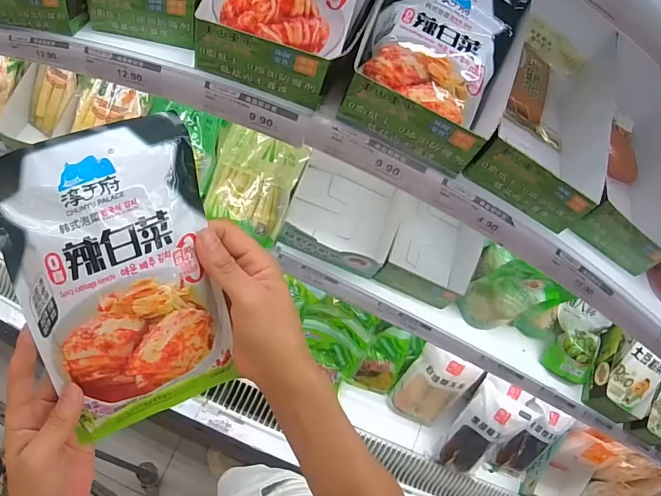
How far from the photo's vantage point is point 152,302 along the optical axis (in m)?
0.280

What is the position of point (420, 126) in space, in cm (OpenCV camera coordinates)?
(8.5, -11.2, 40.6)

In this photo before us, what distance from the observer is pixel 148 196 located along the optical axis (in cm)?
26.7

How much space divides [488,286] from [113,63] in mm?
592

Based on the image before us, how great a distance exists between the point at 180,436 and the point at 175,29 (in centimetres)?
124.1

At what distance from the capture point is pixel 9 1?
37.2 centimetres

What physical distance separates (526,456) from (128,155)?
3.783ft

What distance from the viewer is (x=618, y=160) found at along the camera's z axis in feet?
1.804

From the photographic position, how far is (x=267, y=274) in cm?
31.6

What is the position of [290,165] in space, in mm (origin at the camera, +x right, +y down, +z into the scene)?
(-60, -132, 717)

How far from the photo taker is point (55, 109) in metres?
0.680

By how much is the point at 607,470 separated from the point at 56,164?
1.299 meters

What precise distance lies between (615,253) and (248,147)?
1.821 ft

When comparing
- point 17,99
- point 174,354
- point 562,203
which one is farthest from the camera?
point 17,99

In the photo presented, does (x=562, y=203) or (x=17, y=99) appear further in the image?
(x=17, y=99)

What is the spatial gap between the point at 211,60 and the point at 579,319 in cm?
74.4

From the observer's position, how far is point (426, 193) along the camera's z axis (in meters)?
0.462

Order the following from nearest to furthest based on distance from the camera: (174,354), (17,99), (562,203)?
1. (174,354)
2. (562,203)
3. (17,99)

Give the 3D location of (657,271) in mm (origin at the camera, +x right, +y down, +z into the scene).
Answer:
(436, 10, 487)

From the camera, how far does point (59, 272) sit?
0.239 m

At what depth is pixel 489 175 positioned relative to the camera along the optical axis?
1.450ft
